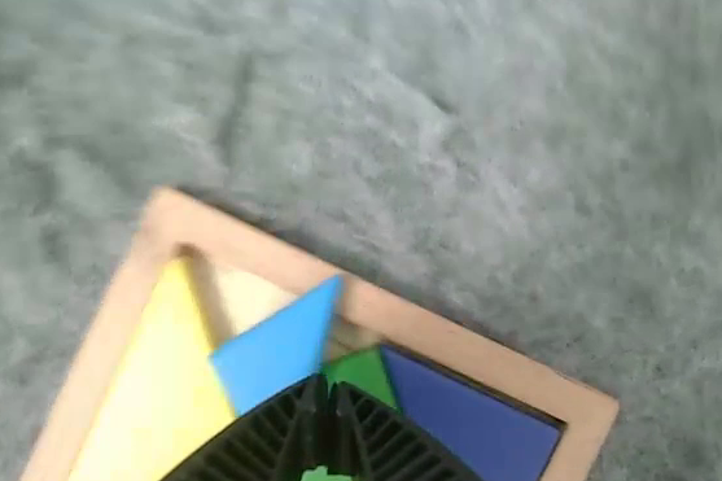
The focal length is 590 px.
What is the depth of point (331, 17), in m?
0.144
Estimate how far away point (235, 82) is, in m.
0.144
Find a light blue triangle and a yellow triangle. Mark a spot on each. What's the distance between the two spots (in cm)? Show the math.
Light blue triangle: at (279, 349), depth ≈ 13.8 cm
Yellow triangle: at (140, 433), depth ≈ 14.3 cm
Offset in the image plane ≈ 4.0 cm
Depth offset = 14.3 − 13.8 = 0.5 cm
Straight-line distance = √(offset in the image plane² + depth offset²) = √(4.0² + 0.5²) = 4.0 cm
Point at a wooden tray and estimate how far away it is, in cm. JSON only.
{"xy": [127, 333], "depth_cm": 14.1}
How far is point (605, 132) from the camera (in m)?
0.147
